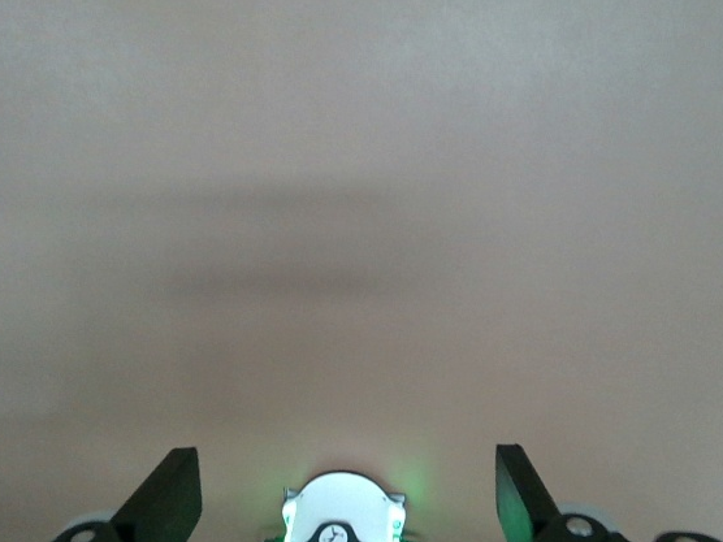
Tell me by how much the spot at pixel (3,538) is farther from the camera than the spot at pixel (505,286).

0.213m

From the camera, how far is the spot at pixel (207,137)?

0.626m

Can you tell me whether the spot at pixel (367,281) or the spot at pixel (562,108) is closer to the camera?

The spot at pixel (562,108)

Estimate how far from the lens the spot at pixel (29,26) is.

0.604m

